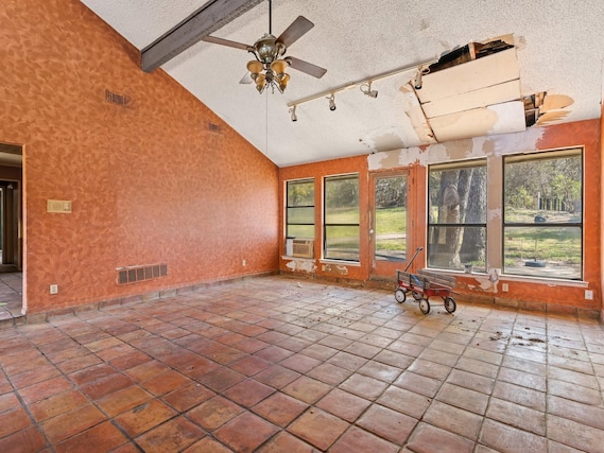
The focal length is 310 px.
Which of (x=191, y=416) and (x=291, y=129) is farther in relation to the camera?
(x=291, y=129)

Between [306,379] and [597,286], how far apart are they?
14.2ft

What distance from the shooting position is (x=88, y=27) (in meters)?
4.18

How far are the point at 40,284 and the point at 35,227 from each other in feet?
2.40

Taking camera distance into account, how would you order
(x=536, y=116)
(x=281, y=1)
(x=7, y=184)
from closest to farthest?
(x=281, y=1) < (x=536, y=116) < (x=7, y=184)

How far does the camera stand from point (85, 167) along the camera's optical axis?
4190mm

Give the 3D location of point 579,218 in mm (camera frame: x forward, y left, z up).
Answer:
(4478, -3904, 119)

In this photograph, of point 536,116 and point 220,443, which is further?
point 536,116

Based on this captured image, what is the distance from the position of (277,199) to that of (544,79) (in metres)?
5.25

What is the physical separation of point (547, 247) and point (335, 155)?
3.90 m

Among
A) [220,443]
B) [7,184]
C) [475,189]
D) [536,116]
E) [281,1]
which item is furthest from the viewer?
[7,184]

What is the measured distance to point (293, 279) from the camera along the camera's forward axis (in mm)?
6860

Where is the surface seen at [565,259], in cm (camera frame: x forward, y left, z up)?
(458, -380, -48)

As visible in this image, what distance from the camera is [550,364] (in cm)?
285

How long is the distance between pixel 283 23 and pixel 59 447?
14.3ft

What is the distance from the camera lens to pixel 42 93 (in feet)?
12.5

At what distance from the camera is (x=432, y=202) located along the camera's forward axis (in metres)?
5.59

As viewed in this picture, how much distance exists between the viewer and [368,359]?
9.45ft

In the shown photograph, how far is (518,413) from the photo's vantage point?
6.88ft

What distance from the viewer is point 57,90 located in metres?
3.92

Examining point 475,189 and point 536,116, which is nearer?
point 536,116

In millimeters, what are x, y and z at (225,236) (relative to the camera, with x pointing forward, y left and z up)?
(6189, 1555, -195)

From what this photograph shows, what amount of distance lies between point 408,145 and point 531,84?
2036mm
